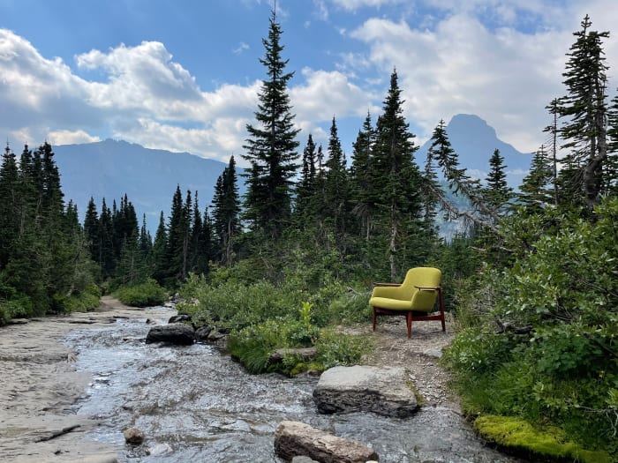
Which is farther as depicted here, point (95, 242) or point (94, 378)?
point (95, 242)

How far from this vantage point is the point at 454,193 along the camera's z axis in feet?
41.5

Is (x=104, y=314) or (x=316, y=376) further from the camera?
(x=104, y=314)

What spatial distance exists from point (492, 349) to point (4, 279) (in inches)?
993

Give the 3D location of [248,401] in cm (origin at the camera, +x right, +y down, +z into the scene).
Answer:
(-105, 295, 652)

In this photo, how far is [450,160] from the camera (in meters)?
14.0

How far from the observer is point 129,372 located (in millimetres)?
8852

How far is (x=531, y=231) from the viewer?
18.1ft

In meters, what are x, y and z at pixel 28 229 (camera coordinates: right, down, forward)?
(-18.67, -0.12, 25.09)

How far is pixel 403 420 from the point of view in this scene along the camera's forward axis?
5395 mm

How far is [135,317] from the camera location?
87.2 ft

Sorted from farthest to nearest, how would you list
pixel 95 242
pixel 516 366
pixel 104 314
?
pixel 95 242 > pixel 104 314 > pixel 516 366

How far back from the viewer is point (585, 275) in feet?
13.9

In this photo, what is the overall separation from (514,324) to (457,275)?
10.7 meters

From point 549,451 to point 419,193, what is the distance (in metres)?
14.2

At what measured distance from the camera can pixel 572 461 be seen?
395cm

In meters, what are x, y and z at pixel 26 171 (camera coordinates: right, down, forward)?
(-26.14, -5.55, 34.81)

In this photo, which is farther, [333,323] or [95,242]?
[95,242]

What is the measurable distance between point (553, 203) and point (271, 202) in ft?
48.0

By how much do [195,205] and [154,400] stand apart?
189ft

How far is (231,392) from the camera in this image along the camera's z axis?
7109 mm

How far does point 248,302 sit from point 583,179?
36.1 feet

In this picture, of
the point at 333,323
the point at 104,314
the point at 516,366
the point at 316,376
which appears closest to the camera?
the point at 516,366
